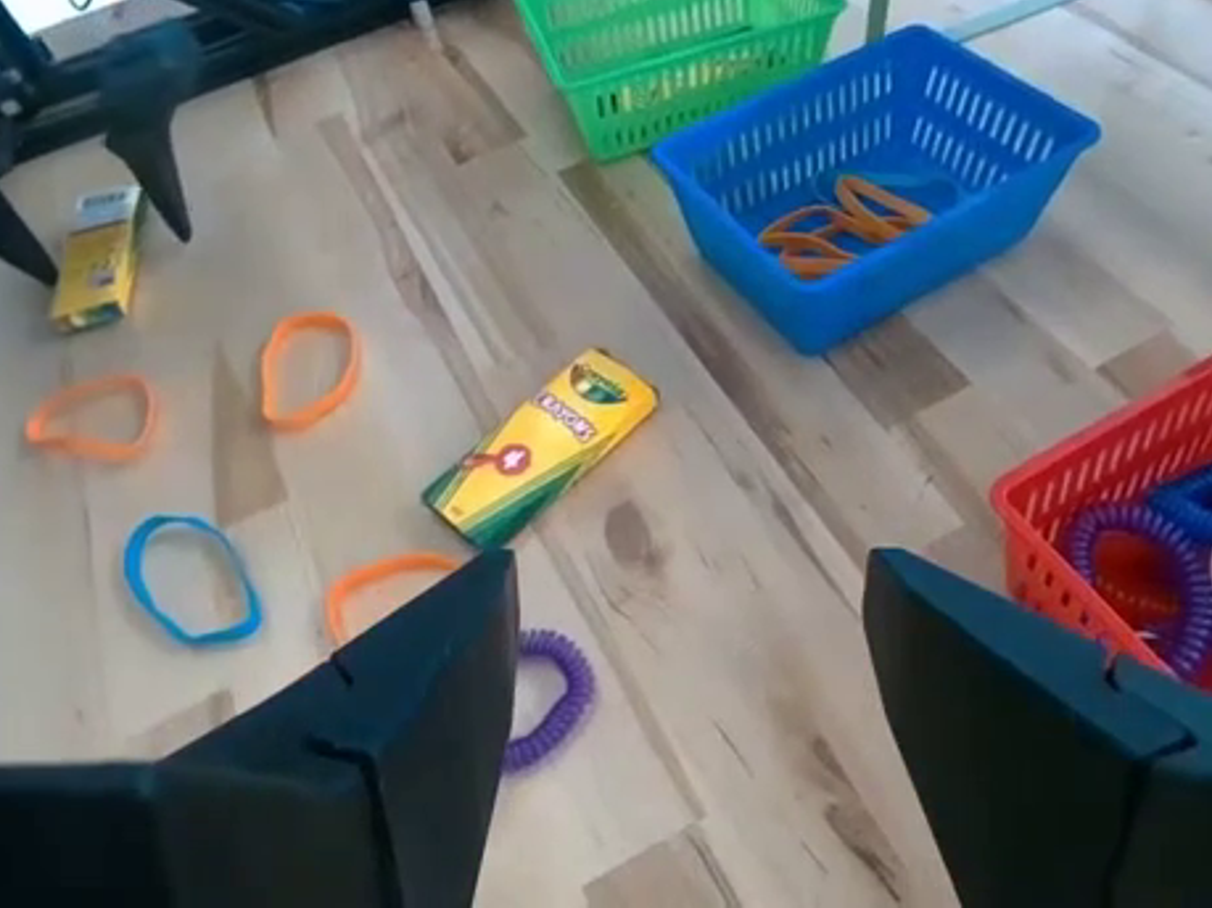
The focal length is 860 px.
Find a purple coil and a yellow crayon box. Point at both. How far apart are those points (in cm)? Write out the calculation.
Purple coil: pixel (542, 645), depth ≈ 30.0 cm
Yellow crayon box: pixel (566, 428), depth ≈ 34.5 cm
Difference across the image ≈ 7.6 cm
Depth difference = 34.5 − 30.0 = 4.5 cm
Straight-line distance = √(difference across the image² + depth difference²) = √(7.6² + 4.5²) = 8.8 cm
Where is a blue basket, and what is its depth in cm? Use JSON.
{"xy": [912, 114], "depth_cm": 42.1}
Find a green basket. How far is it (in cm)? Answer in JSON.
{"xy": [653, 62], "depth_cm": 42.3}
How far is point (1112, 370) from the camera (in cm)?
34.2
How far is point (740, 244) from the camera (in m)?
0.337
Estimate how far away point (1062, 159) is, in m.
0.339
